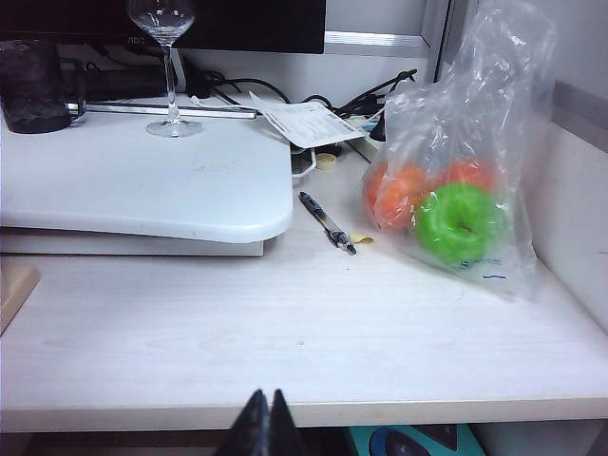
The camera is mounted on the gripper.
Question: Say whether the surface at (31,235) is located less than 11 inches from the camera that shot this. Reply YES or NO.
Answer: NO.

Question: Tell me how far into the scene the surface at (182,37) sits, measured from the camera. Measure in inches.
Answer: 24.4 inches.

Question: What's the z-distance of the plastic bag @ (465,142) from the camera? Measure in inches.
Answer: 15.9 inches.

Question: Tell me which of the surface at (94,103) and the pen @ (328,221) is more distant from the lens.
Answer: The surface at (94,103).

Question: Estimate the depth separation of the surface at (56,159) relative to the surface at (424,125). Measure in inches.
Answer: 2.7 inches.

